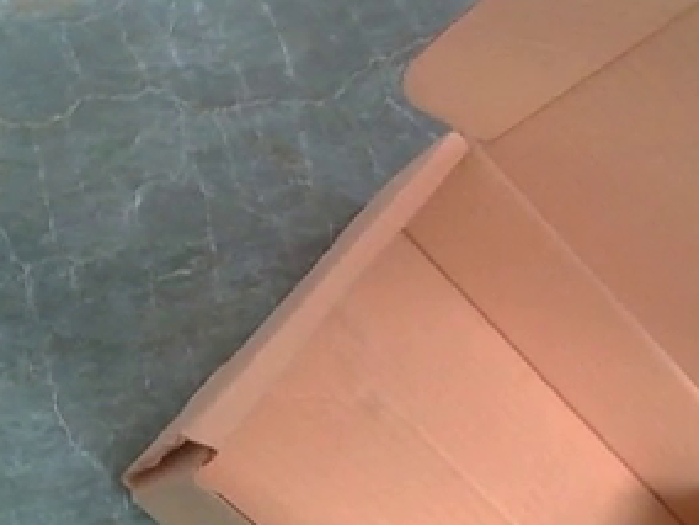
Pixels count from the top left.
* **deeper of the spot at pixel <638, 262> and the spot at pixel <436, 329>:** spot at pixel <436, 329>
* **measured distance the spot at pixel <436, 329> to the spot at pixel <276, 388> (cm):** 5.0
* **the spot at pixel <168, 230> distance to camera (cm):** 23.1
* **less depth (the spot at pixel <360, 77> vs the spot at pixel <286, 375>):** spot at pixel <286, 375>
* **distance from camera to the spot at pixel <276, 388> (cm):** 23.0
* **lens-to-spot at pixel <257, 343> distance (cm):** 19.2
